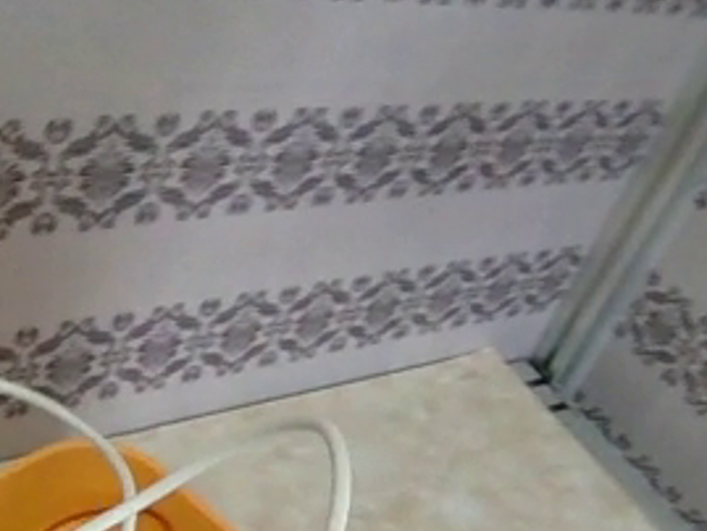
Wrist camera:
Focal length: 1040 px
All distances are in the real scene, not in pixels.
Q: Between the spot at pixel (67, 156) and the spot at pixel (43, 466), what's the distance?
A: About 168 millimetres
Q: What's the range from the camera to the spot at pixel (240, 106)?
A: About 551 millimetres
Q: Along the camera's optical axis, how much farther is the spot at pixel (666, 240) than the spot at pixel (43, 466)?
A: About 285 millimetres
